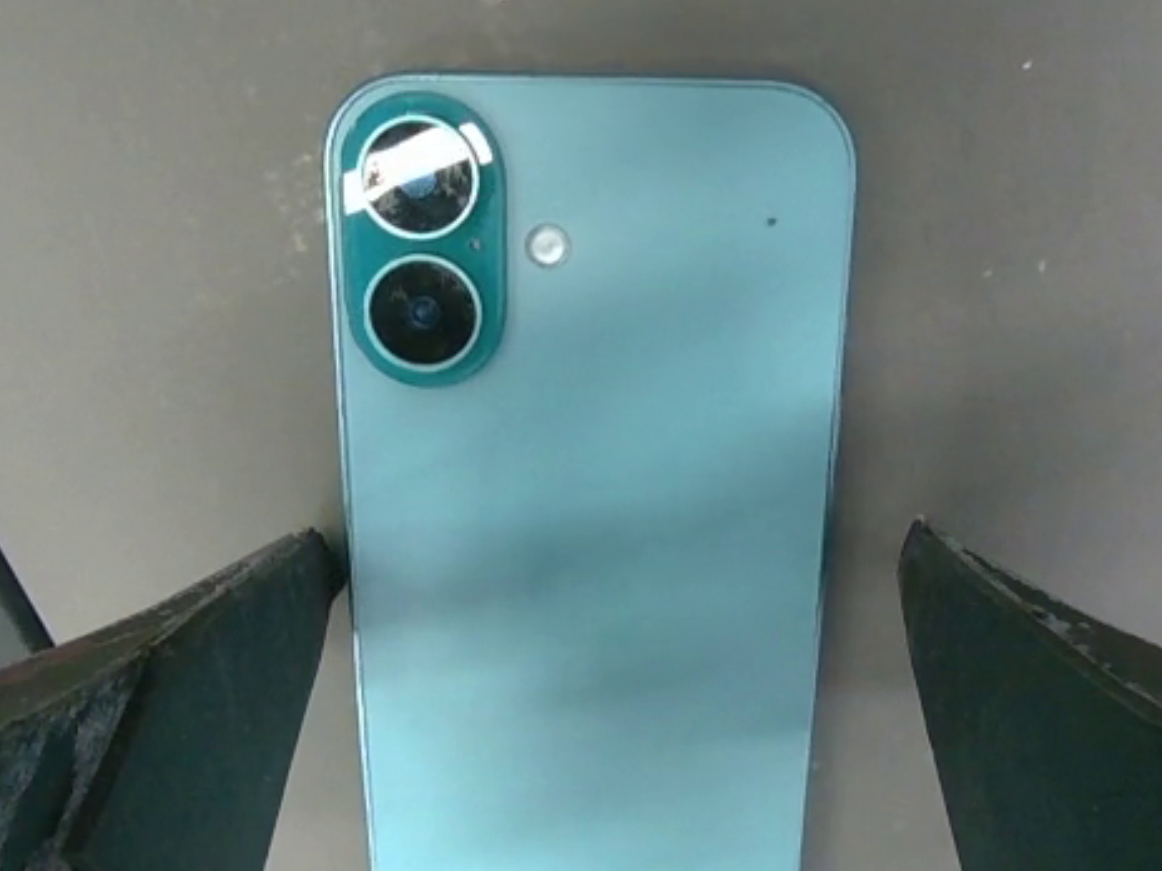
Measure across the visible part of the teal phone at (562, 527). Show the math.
Real size ≈ 7.1 cm
Edge pixels: (347, 527), (826, 527)
Apparent size = 826 - 347 = 479 px
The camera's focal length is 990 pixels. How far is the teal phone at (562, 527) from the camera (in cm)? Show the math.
Distance = focal length * real size / apparent size = 990 * 7.1 / 479 = 14.7 cm
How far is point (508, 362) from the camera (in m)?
0.138
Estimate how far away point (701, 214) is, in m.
0.133
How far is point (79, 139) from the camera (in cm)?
13.3
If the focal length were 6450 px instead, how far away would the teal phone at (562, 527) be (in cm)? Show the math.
Distance = focal length * real size / apparent size = 6450 * 7.1 / 479 = 95.6 cm
